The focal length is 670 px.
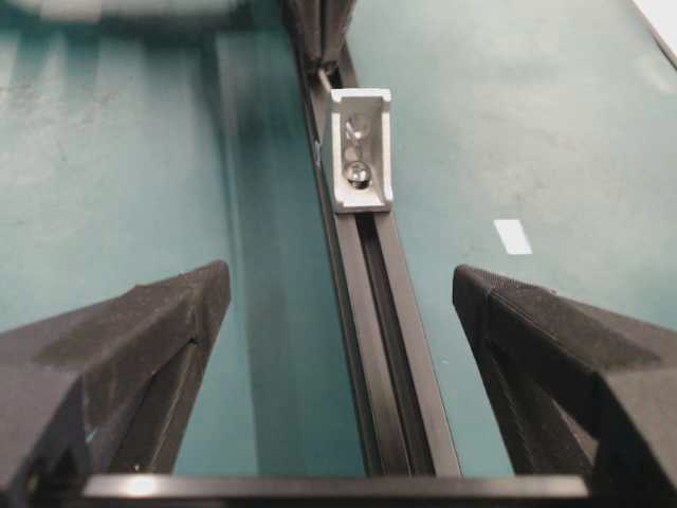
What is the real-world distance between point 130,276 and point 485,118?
0.18 meters

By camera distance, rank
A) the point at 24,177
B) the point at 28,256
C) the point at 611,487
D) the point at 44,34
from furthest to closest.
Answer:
the point at 44,34
the point at 24,177
the point at 28,256
the point at 611,487

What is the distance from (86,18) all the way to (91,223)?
5.22 inches

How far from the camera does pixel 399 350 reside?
182 millimetres

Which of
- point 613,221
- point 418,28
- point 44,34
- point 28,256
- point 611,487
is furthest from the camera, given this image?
point 418,28

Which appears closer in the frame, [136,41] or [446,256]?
[446,256]

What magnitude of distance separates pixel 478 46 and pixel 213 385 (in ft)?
0.77

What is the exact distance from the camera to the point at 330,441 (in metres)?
0.20

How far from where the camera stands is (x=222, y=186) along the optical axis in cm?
26.2

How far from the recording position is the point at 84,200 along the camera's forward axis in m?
0.25

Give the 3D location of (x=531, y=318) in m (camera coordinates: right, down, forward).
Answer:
(0.035, 0.012, 0.115)

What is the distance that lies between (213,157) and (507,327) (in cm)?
17.5

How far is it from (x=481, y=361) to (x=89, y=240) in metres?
0.15

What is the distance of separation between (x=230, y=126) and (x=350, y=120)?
0.09 meters

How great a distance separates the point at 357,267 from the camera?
0.20m

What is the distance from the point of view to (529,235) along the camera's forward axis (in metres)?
0.27

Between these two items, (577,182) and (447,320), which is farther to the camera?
(577,182)

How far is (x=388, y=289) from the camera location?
193mm

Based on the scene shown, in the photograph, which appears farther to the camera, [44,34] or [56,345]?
[44,34]

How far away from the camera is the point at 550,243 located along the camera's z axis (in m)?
0.26

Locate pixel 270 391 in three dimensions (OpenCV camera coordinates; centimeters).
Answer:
(-1.8, 4.4, 20.8)

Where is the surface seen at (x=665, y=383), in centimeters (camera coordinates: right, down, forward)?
(4.5, 1.8, 8.9)

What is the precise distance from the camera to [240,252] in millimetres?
242
